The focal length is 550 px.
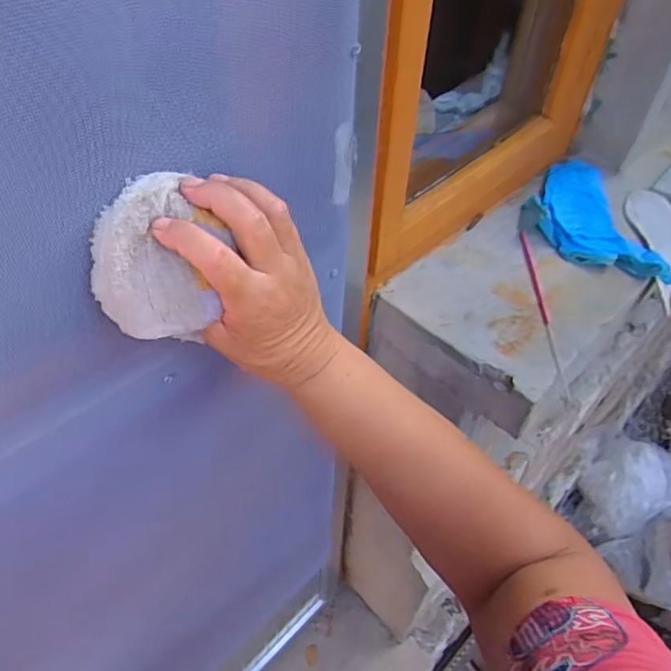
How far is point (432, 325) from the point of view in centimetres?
63.5

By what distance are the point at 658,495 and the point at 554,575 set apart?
128.7 centimetres

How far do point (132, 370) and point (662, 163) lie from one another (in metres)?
0.89

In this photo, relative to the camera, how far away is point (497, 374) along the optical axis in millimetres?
591

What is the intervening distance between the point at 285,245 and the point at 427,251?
0.37m

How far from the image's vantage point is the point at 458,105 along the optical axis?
906mm

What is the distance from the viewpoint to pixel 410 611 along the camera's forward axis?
3.649 feet

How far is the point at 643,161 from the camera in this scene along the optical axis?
893 millimetres

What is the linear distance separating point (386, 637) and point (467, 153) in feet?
3.27

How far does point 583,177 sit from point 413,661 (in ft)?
3.29

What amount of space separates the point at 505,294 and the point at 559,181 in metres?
0.29

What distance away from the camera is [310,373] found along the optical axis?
0.39m

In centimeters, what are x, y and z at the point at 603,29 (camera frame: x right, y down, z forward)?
(36.0, -41.2, 75.6)

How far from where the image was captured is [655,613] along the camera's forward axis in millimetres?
1425

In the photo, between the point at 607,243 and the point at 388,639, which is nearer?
the point at 607,243

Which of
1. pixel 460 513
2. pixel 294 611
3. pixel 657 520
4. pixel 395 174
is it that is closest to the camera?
pixel 460 513

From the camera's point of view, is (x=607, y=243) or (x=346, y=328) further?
(x=607, y=243)

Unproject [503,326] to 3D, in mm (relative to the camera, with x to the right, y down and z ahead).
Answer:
(192, -10, 637)

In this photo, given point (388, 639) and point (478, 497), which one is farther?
point (388, 639)

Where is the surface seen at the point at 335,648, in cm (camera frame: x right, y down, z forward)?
(-0.1, 65.9, 115.7)

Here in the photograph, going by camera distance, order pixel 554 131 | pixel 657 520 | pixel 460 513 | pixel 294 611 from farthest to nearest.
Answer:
pixel 657 520
pixel 294 611
pixel 554 131
pixel 460 513

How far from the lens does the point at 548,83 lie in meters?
0.77

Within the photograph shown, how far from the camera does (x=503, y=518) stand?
379 mm
